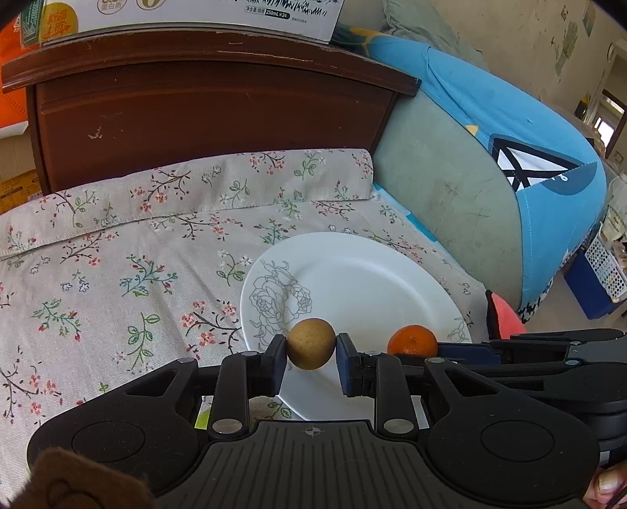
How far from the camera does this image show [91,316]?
6.44 inches

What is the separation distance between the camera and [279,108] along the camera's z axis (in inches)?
11.21

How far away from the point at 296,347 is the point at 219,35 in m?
0.252

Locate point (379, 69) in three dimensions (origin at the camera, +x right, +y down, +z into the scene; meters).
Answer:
(0.079, -0.243, 0.285)

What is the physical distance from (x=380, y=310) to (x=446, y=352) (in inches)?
3.27

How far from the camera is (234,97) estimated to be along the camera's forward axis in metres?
0.248

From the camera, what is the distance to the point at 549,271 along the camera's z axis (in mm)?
261

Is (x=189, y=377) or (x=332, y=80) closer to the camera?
(x=189, y=377)

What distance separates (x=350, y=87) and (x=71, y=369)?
39.3 centimetres

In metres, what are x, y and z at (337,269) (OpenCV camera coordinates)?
(0.021, -0.001, 0.264)

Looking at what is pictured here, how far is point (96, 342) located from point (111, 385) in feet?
0.112

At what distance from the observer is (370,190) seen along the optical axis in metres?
0.383

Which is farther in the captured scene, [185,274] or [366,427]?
[185,274]

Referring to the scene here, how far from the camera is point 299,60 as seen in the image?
0.236 m

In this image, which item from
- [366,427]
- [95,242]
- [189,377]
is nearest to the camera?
[366,427]

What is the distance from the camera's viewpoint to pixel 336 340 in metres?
0.148

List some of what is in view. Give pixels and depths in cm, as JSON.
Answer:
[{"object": "dark wooden cabinet", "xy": [211, 106], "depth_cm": 24.3}, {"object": "orange", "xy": [411, 340], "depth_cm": 17.1}, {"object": "brownish-yellow round fruit", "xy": [311, 348], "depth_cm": 14.0}, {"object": "floral cloth", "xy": [118, 255], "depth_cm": 20.9}, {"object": "white plate", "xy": [364, 273], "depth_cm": 27.1}, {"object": "grey-green cushion", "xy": [450, 203], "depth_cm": 35.1}]

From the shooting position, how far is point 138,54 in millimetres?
154
